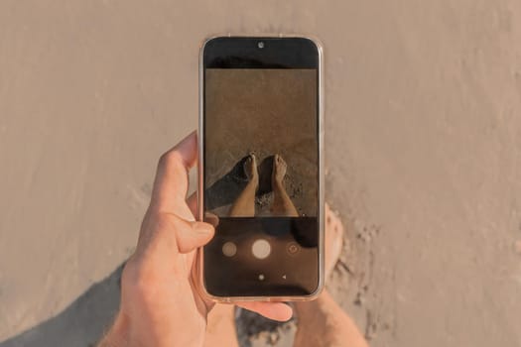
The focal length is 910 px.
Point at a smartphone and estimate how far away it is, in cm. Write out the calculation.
Location: (261, 169)
Edge pixels: (259, 38), (263, 299)
Apparent span = sqrt((263 - 259)^2 + (299 - 38)^2) = 261 px
True span: about 15.9 cm
Distance from the camera = focal length * true span / apparent span = 910 * 15.9 / 261 = 55.4 cm
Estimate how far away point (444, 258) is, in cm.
67.8
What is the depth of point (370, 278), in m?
0.683
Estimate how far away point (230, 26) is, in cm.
69.0
